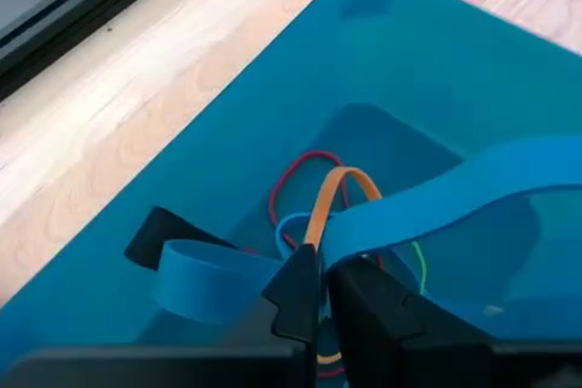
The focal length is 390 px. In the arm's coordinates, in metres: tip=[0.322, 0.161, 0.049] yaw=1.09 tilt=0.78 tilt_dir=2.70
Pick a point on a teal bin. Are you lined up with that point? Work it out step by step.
Teal bin: pixel (401, 82)
Where the gripper would land if it went straight down: (313, 290)
Gap right in the picture ≈ 0.042 m
Gap up in the picture ≈ 0.086 m
Picture right, in the arm's axes = (cos(yaw), sin(yaw)) = (cos(1.09), sin(1.09)) = (0.462, 0.887)
Picture up, in the arm's axes = (-sin(yaw), cos(yaw)) = (-0.887, 0.462)
Move = gap right * picture right + gap up * picture up = 0.042 * (0.462, 0.887) + 0.086 * (-0.887, 0.462) = (-0.057, 0.077) m
Target = tip + move = (0.322, 0.161) + (-0.057, 0.077) = (0.265, 0.238) m
Length of the move = sqrt((-0.057)^2 + 0.077^2) = 0.096 m
Lined up (within 0.02 m)? 0.096 >= 0.02, so no
